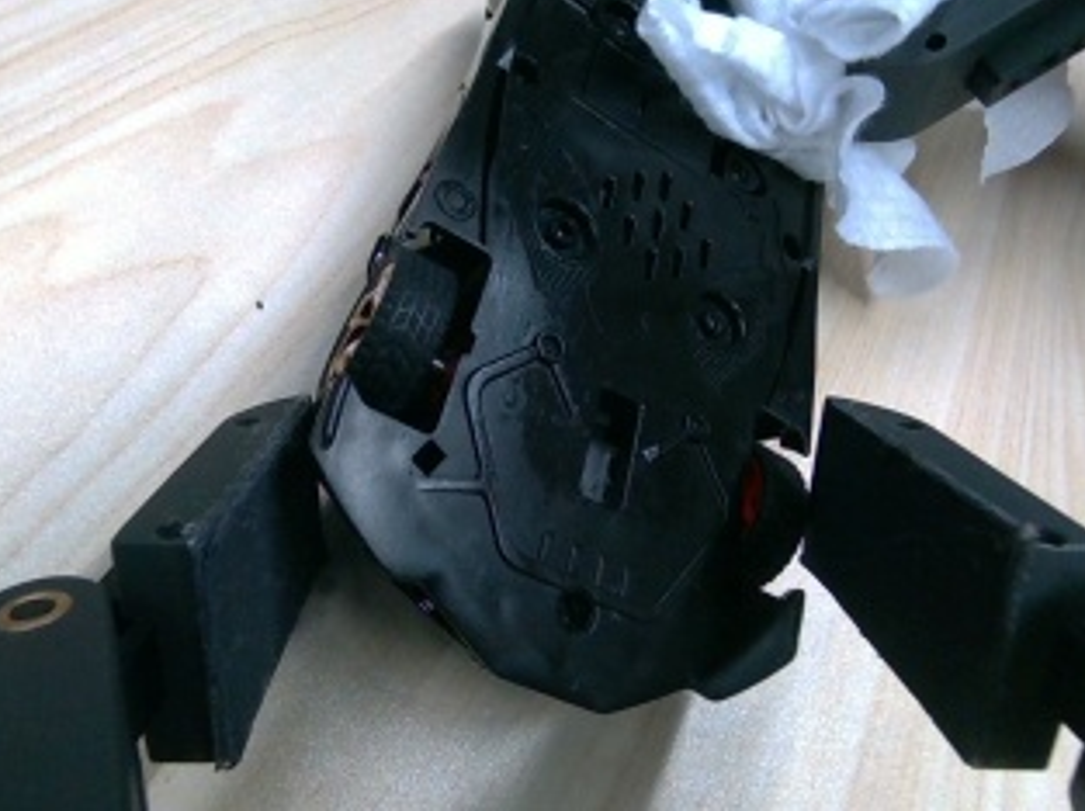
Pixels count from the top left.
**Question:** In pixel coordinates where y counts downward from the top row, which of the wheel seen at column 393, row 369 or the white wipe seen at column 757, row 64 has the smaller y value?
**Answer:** The white wipe

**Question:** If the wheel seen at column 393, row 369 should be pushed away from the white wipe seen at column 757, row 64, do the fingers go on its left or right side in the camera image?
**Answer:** Right

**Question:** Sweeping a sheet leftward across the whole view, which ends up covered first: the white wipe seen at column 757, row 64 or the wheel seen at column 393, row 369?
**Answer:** The white wipe

